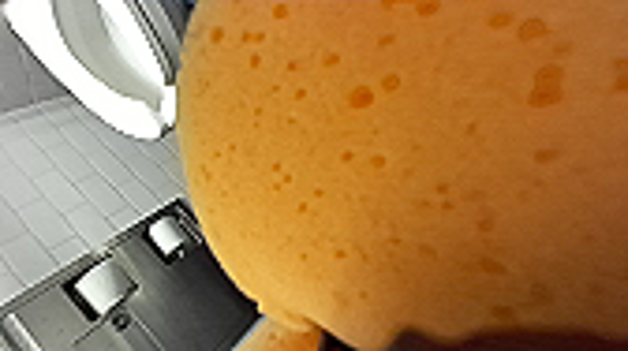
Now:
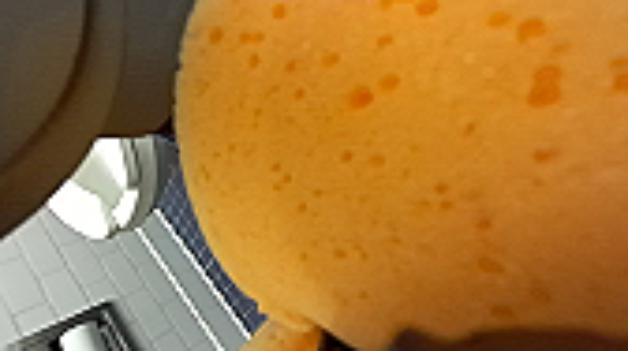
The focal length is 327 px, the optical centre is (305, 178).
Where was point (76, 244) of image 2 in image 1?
[137, 157]
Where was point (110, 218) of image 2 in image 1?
[158, 118]
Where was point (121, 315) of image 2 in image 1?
[191, 209]
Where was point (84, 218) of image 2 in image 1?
[136, 122]
